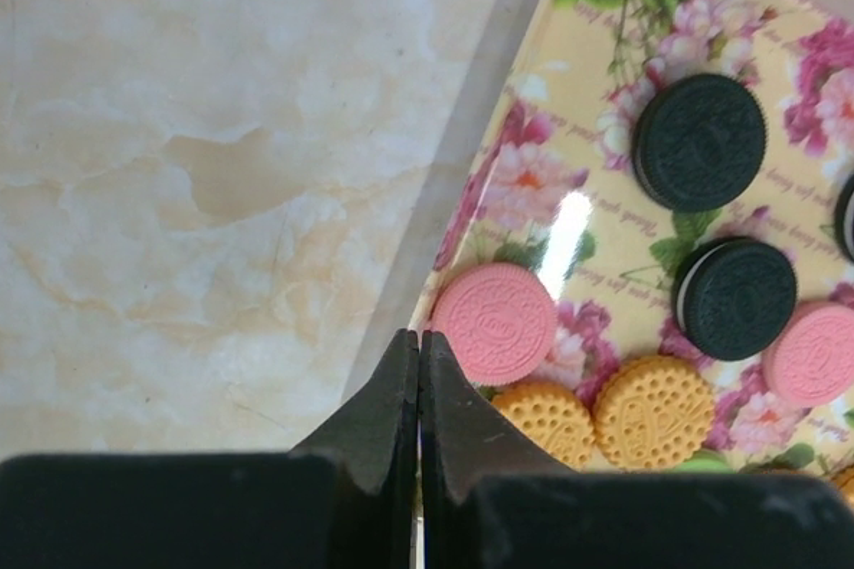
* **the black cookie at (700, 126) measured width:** 1.8 in
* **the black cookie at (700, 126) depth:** 8.0 in
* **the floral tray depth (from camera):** 8.1 in
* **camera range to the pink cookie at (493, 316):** 8.5 in
